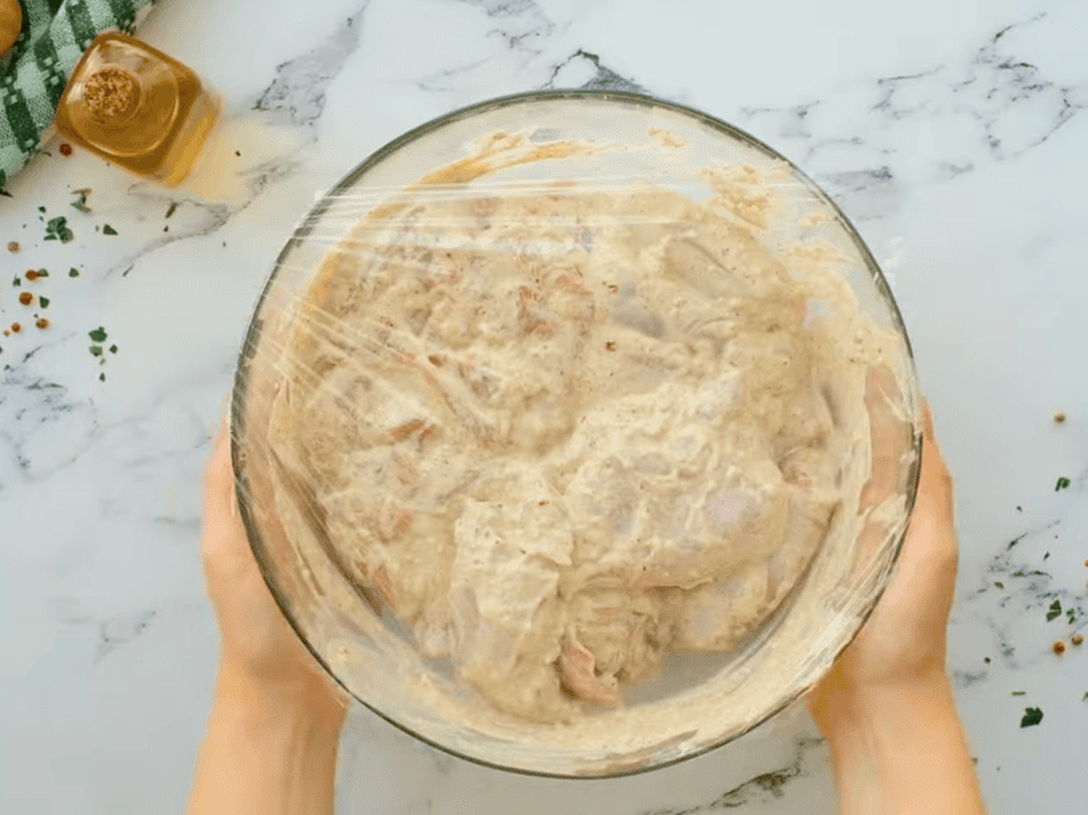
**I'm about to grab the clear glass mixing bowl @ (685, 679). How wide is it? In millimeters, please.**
255

